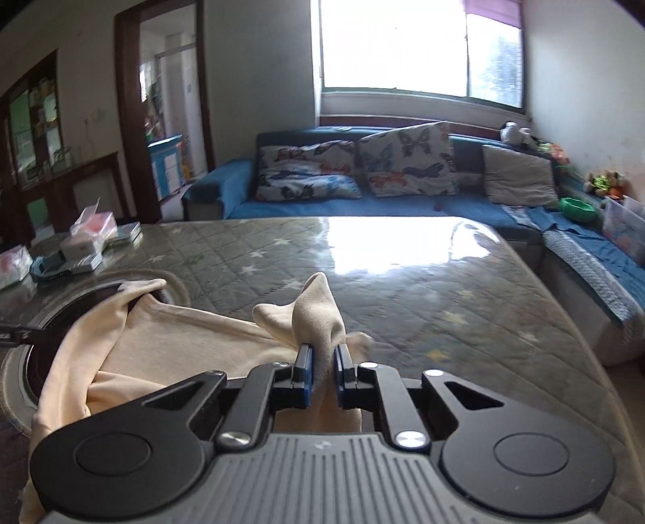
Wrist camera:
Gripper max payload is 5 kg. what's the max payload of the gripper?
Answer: 5 kg
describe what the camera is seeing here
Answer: A black two-finger gripper is holding up part of a cream cloth over a table with a shiny quilted-pattern cover, in a living room with a sofa under a window.
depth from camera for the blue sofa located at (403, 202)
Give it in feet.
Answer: 5.1 feet.
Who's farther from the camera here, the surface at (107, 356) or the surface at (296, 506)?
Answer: The surface at (107, 356).
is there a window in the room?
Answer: yes, above the sofa
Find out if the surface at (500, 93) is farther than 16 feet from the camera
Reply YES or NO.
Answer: NO.
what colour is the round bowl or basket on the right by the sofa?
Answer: It's green.
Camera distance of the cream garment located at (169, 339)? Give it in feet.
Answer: 0.9 feet.
